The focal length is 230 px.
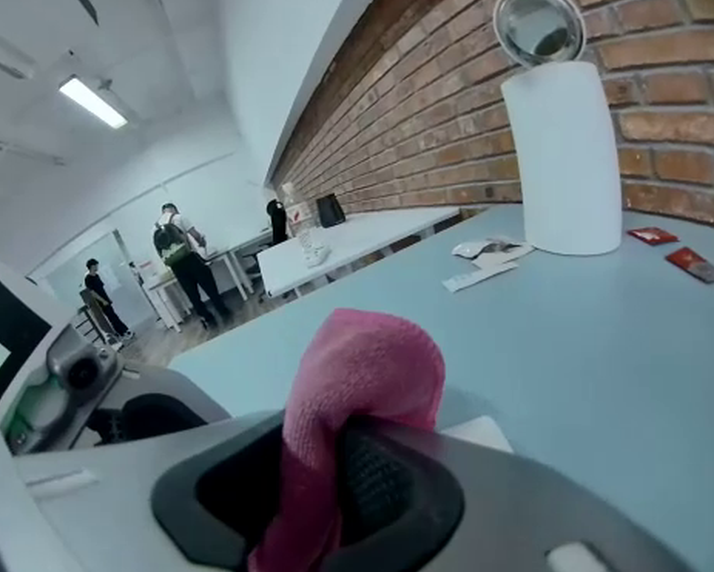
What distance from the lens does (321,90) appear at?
38.76 inches

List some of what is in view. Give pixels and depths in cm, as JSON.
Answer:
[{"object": "pink cloth", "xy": [364, 364], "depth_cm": 9.1}]

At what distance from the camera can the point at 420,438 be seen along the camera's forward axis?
7.1 centimetres

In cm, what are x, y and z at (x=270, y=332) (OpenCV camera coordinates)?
(-11.6, 6.3, 29.6)

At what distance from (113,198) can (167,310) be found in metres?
2.199

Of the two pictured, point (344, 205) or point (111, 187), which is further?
point (111, 187)

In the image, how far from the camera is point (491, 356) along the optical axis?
0.160m

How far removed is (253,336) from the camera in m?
0.298

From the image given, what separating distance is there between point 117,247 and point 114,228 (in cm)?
32.0

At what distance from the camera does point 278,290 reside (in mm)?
497

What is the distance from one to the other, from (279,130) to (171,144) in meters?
2.891

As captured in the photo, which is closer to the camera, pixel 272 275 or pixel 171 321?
pixel 272 275

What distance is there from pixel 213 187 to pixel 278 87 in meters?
2.697

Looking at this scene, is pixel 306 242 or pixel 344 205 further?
pixel 344 205

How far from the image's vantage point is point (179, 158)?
2.751 metres

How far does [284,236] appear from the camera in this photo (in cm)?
264.0

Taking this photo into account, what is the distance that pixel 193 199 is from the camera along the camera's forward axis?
2.972 m

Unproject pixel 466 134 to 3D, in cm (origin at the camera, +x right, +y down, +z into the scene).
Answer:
(29.6, -39.0, 54.1)
